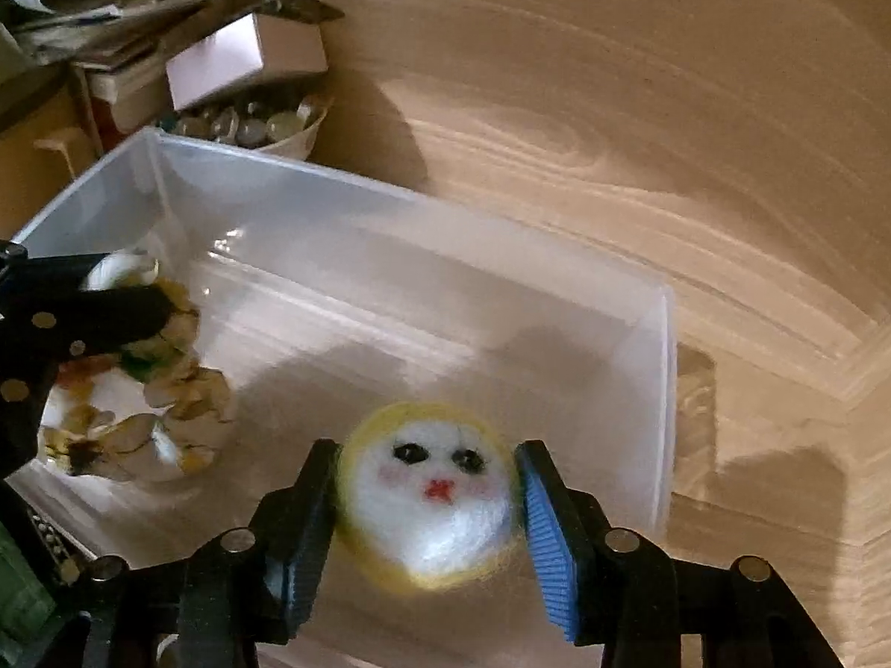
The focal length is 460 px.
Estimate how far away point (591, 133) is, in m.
0.23
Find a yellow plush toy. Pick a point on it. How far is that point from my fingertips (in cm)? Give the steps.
Where the fingertips would meet: pixel (431, 473), depth: about 12.9 cm
Yellow plush toy: pixel (428, 492), depth: about 9.0 cm
Ahead = object depth - fingertip depth = 9.0 - 12.9 = -3.9 cm
Right of the fingertips: about -0.1 cm
Down from the fingertips: about -0.7 cm
Distance = sqrt(ahead^2 + right^2 + down^2) = sqrt((-3.9)^2 + (-0.1)^2 + (-0.7)^2) = 4.0 cm
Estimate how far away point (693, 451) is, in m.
0.20
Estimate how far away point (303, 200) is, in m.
0.18
